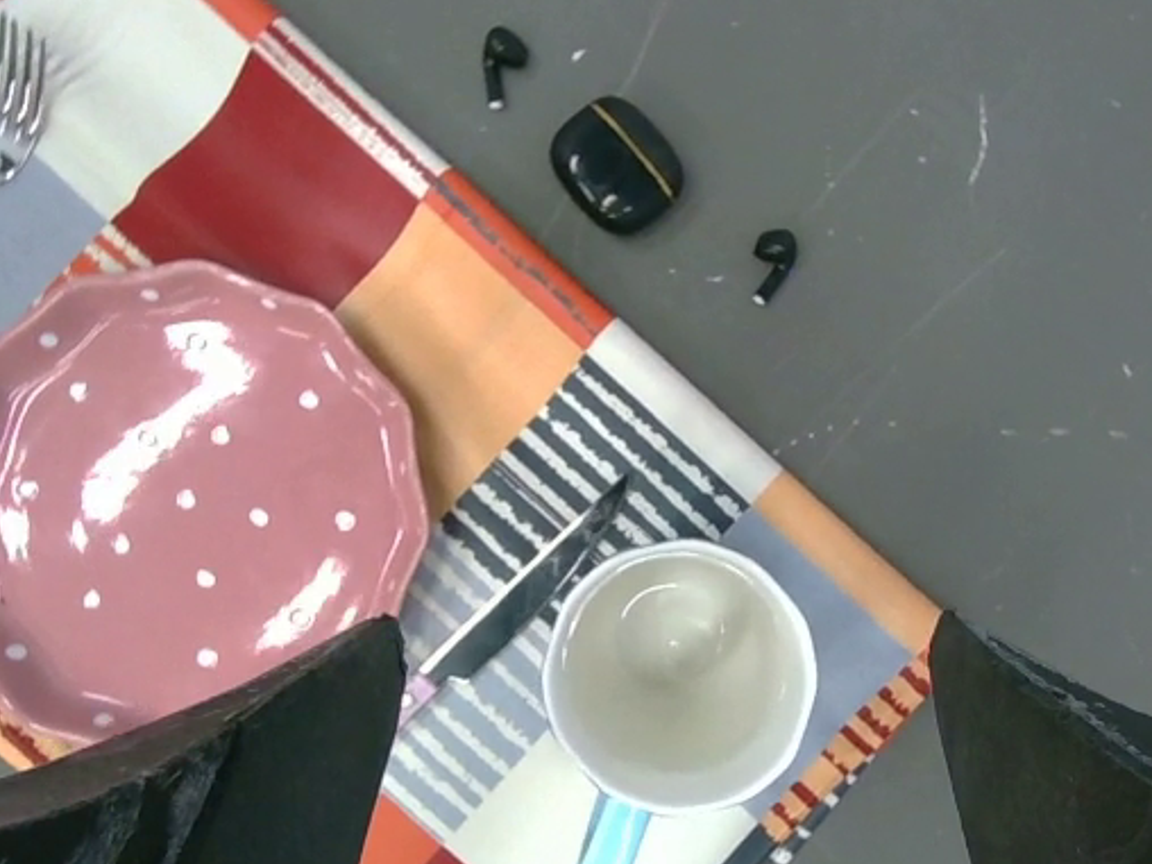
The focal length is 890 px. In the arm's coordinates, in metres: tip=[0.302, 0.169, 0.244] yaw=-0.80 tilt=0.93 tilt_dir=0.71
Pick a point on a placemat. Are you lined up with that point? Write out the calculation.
Placemat: pixel (207, 137)
Where the gripper would land if lowered straight down: (632, 601)
Offset right in the picture ≈ -0.177 m
Offset up in the picture ≈ 0.190 m
Picture right, in the arm's axes = (cos(yaw), sin(yaw)) = (cos(-0.80), sin(-0.80)) = (0.697, -0.717)
Picture up, in the arm's axes = (-sin(yaw), cos(yaw)) = (0.717, 0.697)
Move = offset right × picture right + offset up × picture up = -0.177 × (0.697, -0.717) + 0.190 × (0.717, 0.697) = (0.013, 0.259) m
Goal = tip + move = (0.302, 0.169) + (0.013, 0.259) = (0.315, 0.428) m
Distance to move = √(0.013² + 0.259²) = 0.259 m
Lined up (within 0.02 m)? 0.259 ≥ 0.02, so no
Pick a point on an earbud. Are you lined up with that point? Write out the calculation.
Earbud: pixel (504, 48)
Where the gripper would land if lowered straight down: (632, 601)
Offset right in the picture ≈ -0.055 m
Offset up in the picture ≈ 0.229 m
Picture right, in the arm's axes = (cos(yaw), sin(yaw)) = (cos(-0.80), sin(-0.80)) = (0.697, -0.717)
Picture up, in the arm's axes = (-sin(yaw), cos(yaw)) = (0.717, 0.697)
Move = offset right × picture right + offset up × picture up = -0.055 × (0.697, -0.717) + 0.229 × (0.717, 0.697) = (0.126, 0.199) m
Goal = tip + move = (0.302, 0.169) + (0.126, 0.199) = (0.428, 0.368) m
Distance to move = √(0.126² + 0.199²) = 0.236 m
Lined up (within 0.02 m)? 0.236 ≥ 0.02, so no
